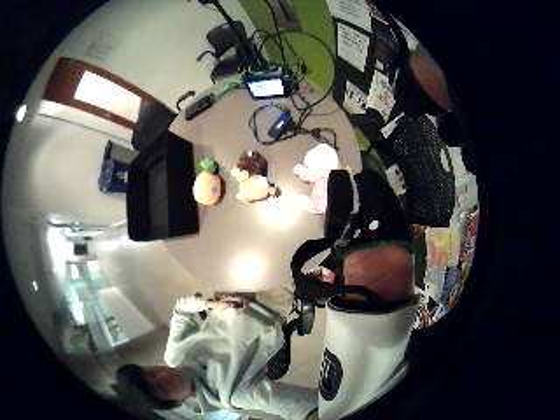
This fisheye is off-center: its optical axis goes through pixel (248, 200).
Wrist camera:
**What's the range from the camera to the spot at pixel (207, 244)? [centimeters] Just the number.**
46.7

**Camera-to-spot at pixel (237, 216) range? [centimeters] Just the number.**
43.8

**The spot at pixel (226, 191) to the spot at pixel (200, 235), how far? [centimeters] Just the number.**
19.2

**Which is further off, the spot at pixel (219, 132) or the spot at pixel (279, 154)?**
spot at pixel (219, 132)

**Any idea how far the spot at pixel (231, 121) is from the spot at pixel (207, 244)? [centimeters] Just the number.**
46.7

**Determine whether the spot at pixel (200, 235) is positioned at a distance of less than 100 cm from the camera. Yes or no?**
yes

